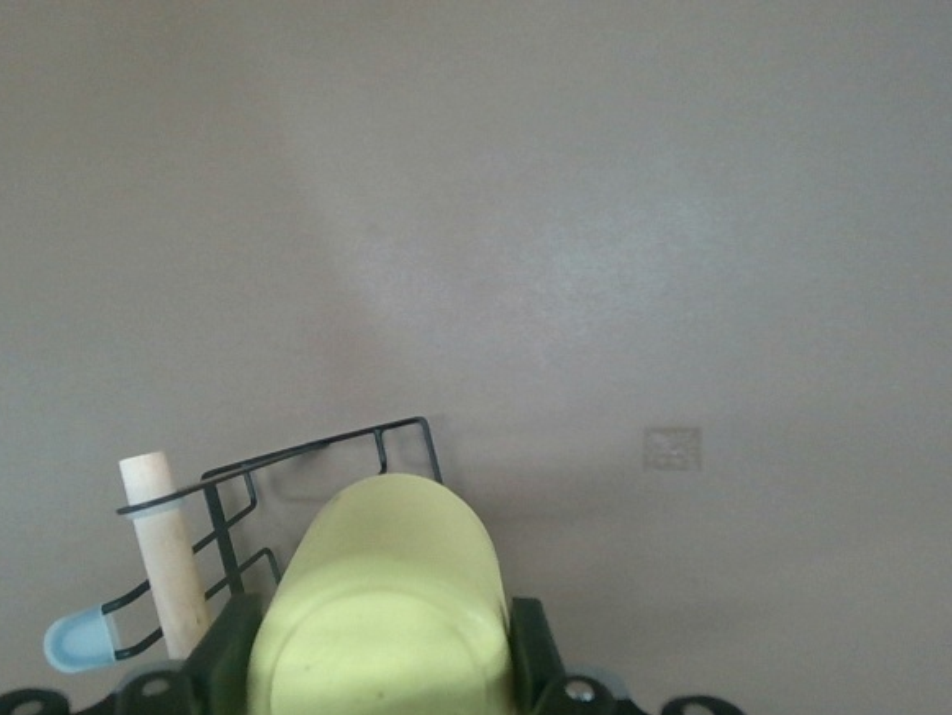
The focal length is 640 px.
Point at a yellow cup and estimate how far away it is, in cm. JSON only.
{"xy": [382, 663], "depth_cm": 13.2}
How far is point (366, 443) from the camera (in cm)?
36.0
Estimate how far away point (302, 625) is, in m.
0.133
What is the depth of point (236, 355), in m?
0.368
